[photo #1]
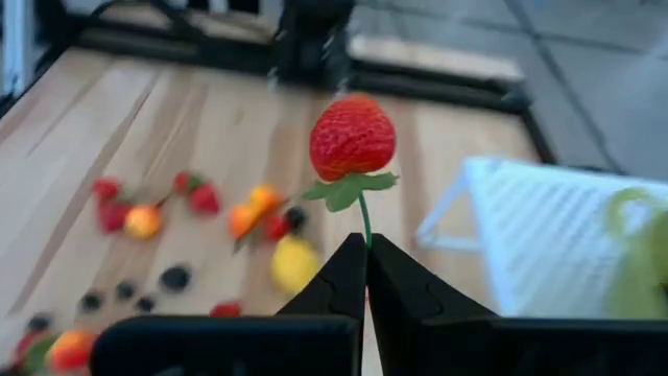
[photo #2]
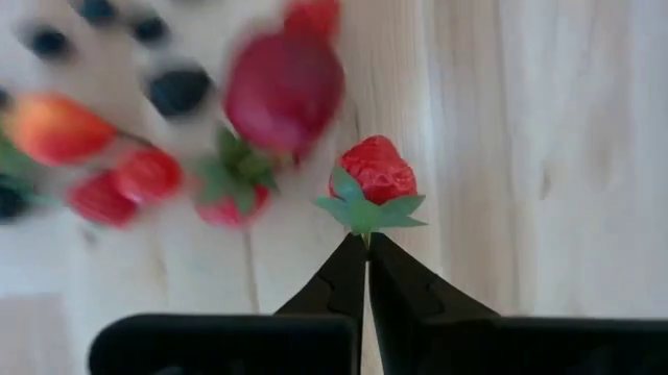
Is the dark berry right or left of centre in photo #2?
left

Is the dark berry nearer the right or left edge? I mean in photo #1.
left

